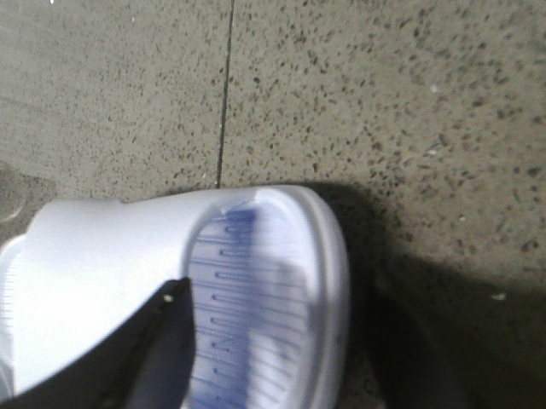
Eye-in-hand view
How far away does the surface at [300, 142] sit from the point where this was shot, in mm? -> 163 mm
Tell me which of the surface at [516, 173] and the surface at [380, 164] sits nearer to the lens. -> the surface at [516, 173]
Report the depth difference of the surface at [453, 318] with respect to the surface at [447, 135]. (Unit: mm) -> -40 mm
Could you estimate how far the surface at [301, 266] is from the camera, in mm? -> 114 mm
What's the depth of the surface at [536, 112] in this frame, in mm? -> 113 mm
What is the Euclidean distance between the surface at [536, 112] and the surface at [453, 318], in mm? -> 63 mm
